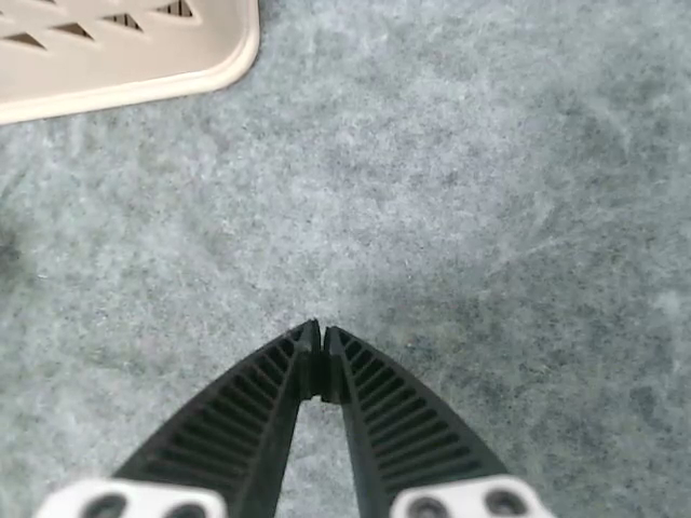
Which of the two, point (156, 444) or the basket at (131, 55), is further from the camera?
basket at (131, 55)
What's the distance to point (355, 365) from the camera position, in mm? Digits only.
114
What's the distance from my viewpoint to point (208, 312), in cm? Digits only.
15.6
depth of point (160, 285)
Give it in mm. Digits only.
160
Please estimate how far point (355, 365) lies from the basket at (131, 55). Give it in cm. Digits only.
11.8
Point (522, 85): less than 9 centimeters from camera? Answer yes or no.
no
